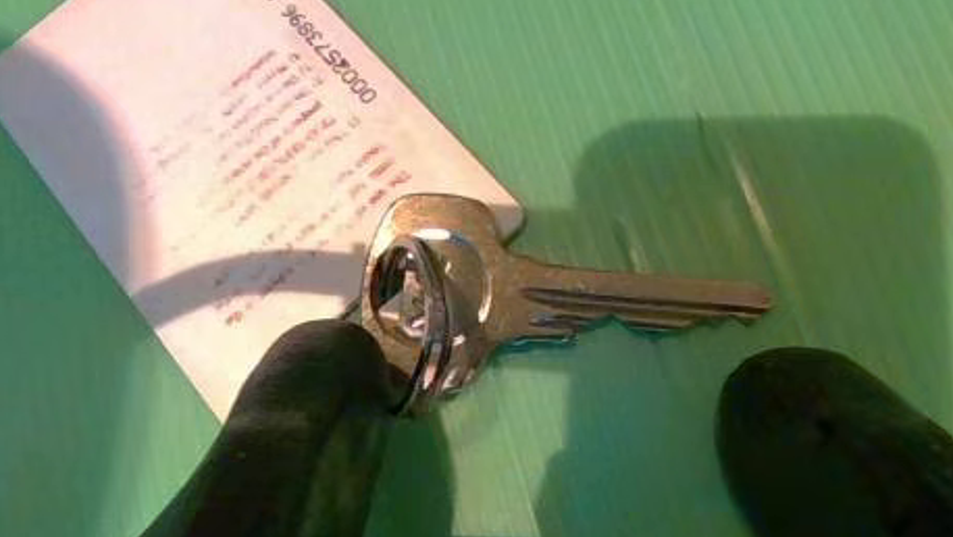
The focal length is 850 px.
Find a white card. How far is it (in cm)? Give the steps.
Position in the image: (225, 138)
Edge pixels: (98, 253), (371, 52)
Span in the image = √((371 − 98)² + (253 − 52)²) = 339 px
Actual span ≈ 4.9 cm
Distance from the camera = focal length × actual span ÷ span in the image = 850 × 4.9 ÷ 339 = 12.3 cm
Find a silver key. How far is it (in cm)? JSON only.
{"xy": [438, 246], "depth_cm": 10.8}
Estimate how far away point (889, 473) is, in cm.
7.1
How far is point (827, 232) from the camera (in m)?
0.112
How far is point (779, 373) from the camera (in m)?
0.093
